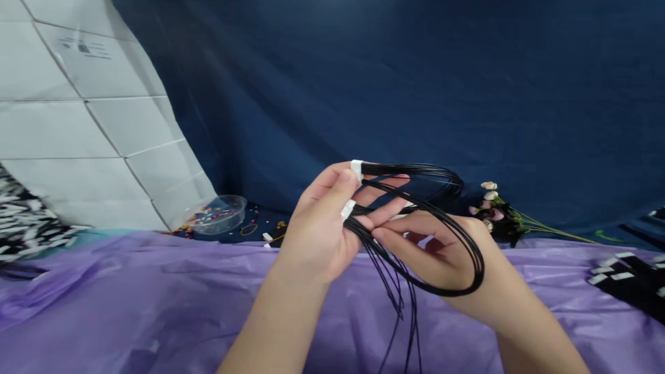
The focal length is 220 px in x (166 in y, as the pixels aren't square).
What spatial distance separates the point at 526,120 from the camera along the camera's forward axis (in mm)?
392

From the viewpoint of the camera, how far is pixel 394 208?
200 millimetres

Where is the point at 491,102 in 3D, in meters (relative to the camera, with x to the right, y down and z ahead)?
(0.321, -0.222, 0.372)

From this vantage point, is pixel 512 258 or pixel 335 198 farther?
pixel 512 258

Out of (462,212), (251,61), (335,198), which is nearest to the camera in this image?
(335,198)

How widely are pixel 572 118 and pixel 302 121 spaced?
594mm

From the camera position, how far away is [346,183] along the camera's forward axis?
17.2 centimetres

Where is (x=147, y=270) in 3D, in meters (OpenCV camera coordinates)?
(-0.337, 0.198, 0.476)

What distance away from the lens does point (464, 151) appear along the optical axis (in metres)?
0.448

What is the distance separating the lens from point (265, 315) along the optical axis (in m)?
0.207

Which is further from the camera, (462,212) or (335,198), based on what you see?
(462,212)

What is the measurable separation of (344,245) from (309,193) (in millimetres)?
65

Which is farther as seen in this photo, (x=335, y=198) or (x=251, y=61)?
(x=251, y=61)

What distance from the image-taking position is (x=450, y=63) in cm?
33.5

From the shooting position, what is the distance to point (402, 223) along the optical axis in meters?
0.186

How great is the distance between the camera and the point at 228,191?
640mm

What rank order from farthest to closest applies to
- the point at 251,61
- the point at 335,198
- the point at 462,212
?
the point at 462,212 → the point at 251,61 → the point at 335,198

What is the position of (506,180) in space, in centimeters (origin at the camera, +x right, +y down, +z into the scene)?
(42.1, -1.7, 47.7)

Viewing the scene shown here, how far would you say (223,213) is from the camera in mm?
646

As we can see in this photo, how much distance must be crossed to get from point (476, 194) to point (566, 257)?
221 millimetres

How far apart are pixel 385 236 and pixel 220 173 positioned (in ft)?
1.819

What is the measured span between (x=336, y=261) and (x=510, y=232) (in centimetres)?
50.0

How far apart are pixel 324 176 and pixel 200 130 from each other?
49.1 cm
